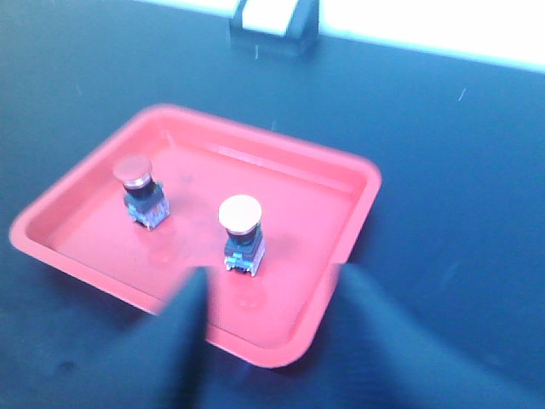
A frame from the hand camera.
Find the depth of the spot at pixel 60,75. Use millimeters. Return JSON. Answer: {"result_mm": 719}
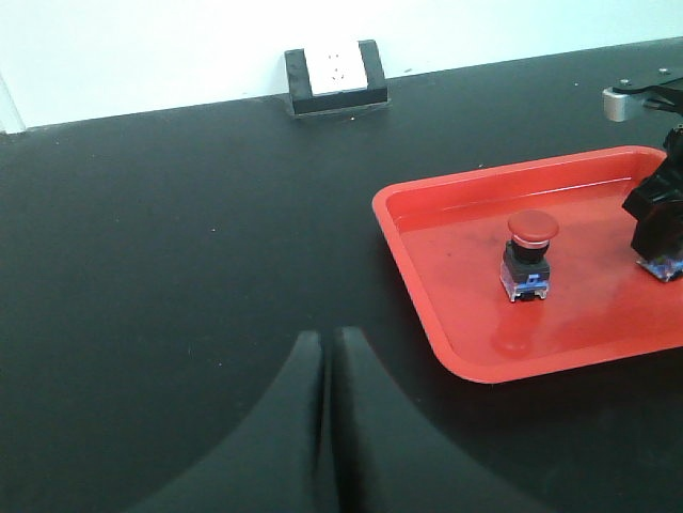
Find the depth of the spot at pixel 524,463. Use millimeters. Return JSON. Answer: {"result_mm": 348}
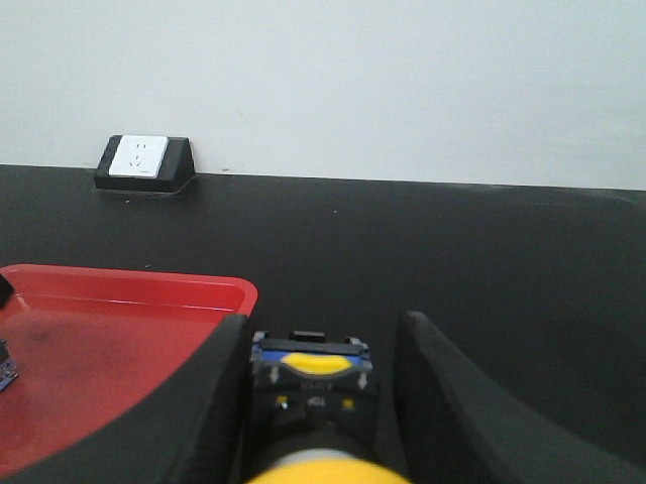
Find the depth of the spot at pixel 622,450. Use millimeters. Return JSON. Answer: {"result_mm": 397}
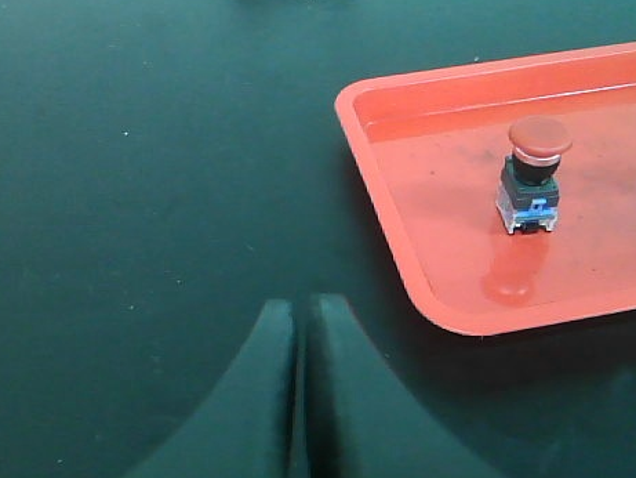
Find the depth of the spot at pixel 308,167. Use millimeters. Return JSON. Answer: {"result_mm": 524}
